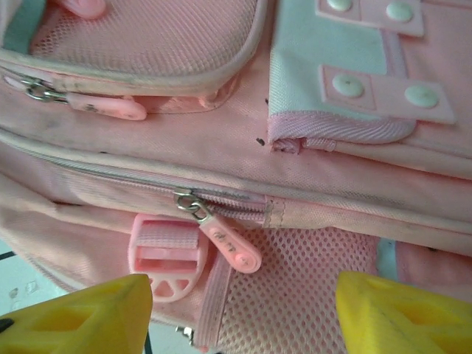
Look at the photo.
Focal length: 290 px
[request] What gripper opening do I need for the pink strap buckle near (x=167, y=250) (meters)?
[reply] 0.031 m
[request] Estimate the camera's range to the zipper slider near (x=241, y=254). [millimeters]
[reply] 116 mm
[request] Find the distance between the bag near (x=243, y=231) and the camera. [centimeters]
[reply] 12.7 cm
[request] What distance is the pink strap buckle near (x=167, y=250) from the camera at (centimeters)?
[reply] 11.9 cm
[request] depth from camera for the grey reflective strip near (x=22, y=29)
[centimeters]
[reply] 11.5 cm
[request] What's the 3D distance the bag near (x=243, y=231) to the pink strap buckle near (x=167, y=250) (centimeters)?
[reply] 3.3 cm
